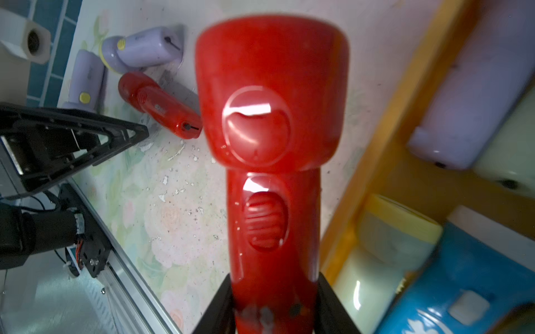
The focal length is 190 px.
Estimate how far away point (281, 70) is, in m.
0.050
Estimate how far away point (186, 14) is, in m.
0.265
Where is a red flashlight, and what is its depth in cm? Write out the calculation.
Position in the image: (140, 91)
Edge pixels: (121, 77), (199, 135)
Span in the image = √((199 - 121)² + (135 - 77)²) = 97 px
Real span ≈ 12.3 cm
Depth = focal length × real span / span in the image = 190 × 12.3 / 97 = 24.1 cm
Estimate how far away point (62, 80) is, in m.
0.435
